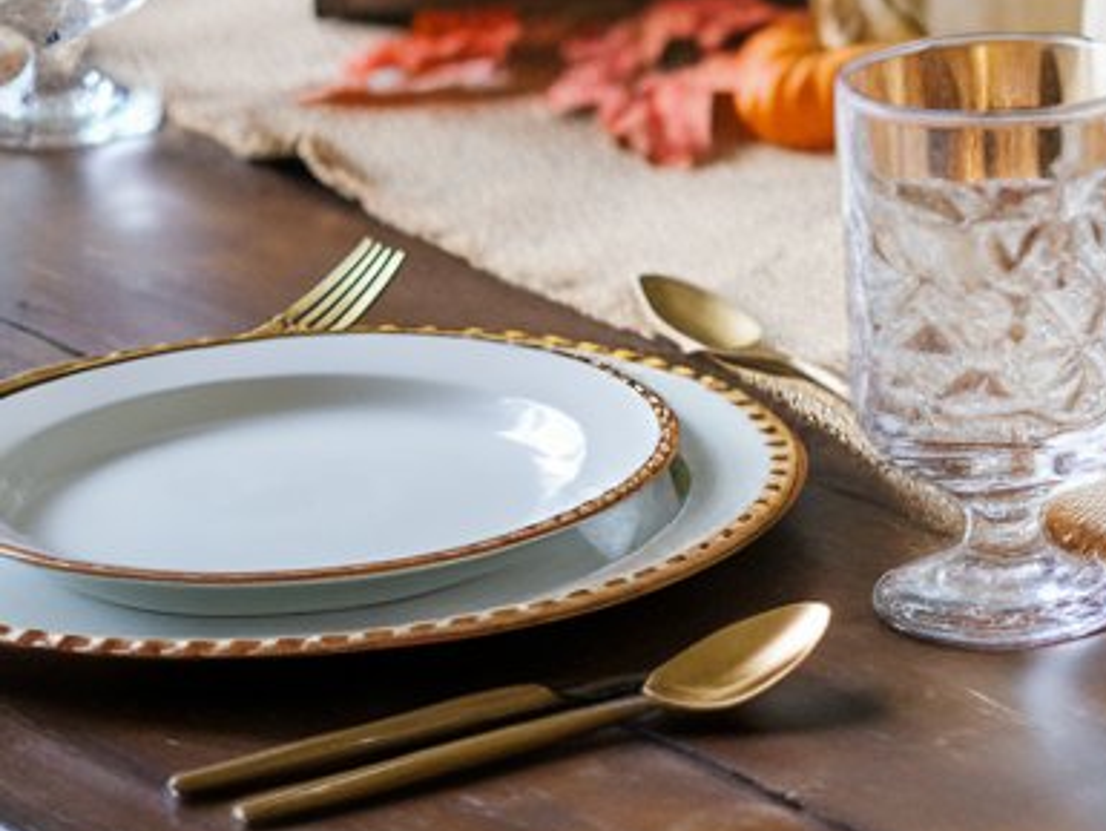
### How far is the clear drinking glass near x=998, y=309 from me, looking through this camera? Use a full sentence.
The depth of the clear drinking glass near x=998, y=309 is 5.5 feet.

